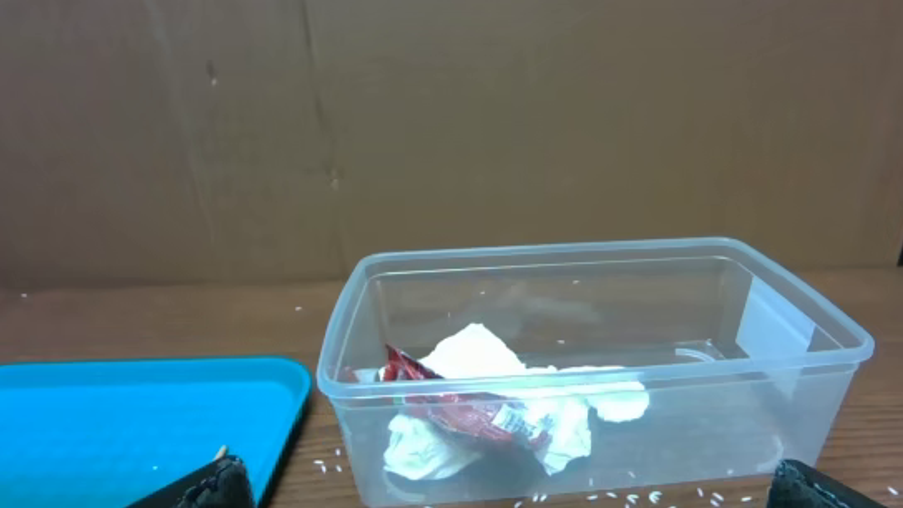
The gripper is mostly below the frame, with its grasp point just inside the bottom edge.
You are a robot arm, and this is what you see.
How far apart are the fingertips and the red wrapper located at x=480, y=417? 20.4 cm in a straight line.
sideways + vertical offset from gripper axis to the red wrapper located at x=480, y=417 It's 1.5 cm to the left and 11.5 cm down in the gripper's frame.
